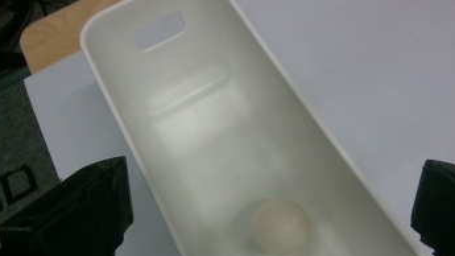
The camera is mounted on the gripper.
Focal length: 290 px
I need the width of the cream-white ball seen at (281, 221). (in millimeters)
Roughly 44 mm.
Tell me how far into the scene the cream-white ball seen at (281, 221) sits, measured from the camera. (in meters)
Roughly 0.221 m.
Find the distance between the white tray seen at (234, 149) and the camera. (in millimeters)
Roughly 247 mm.
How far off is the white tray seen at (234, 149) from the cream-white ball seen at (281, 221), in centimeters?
Roughly 7.2 cm.
